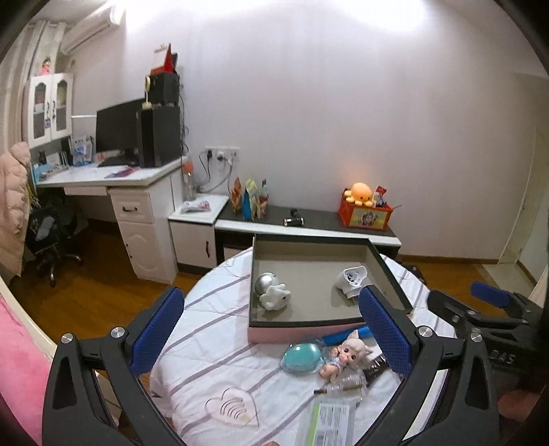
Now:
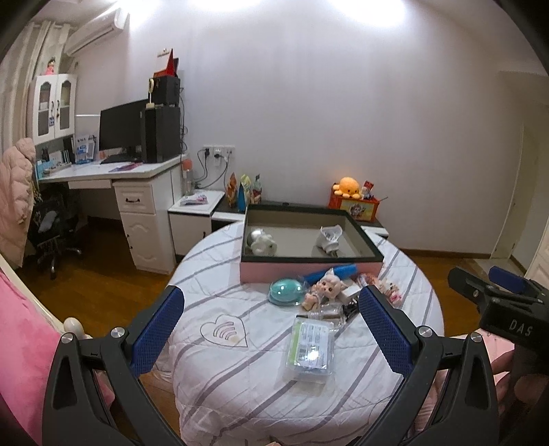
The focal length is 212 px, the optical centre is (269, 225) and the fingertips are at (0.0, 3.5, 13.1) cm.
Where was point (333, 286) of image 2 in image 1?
[357, 354]
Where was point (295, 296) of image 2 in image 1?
[313, 365]
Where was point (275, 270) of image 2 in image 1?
[289, 334]
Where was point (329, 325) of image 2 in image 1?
[351, 403]
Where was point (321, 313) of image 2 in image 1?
[342, 385]
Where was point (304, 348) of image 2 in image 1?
[322, 434]
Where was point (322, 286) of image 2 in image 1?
[344, 353]
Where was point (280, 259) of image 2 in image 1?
[295, 324]
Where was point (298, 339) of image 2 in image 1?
[316, 424]
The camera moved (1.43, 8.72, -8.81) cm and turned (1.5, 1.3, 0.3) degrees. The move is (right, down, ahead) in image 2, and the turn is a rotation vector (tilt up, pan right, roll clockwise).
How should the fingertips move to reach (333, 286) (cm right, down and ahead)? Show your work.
Same point in image 1: (357, 354)
Lens distortion: too large to triangulate
Depth by eye: about 32.6 cm
Right of the camera: about 10.5 cm
Down from the camera: about 10.0 cm
Offset = (right, down, depth) - fingertips = (10.5, 10.0, 32.6) - (0.0, 3.5, 13.1) = (10.5, 6.5, 19.5) cm
If I closed now, would that point be between the fingertips? no
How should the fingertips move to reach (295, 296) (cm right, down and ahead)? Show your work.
Same point in image 1: (313, 365)
Lens distortion: too large to triangulate
Depth by eye: about 32.9 cm
Right of the camera: about 4.3 cm
Down from the camera: about 11.5 cm
Offset = (right, down, depth) - fingertips = (4.3, 11.5, 32.9) - (0.0, 3.5, 13.1) = (4.3, 8.0, 19.8) cm
If I closed now, would that point be between the fingertips? no
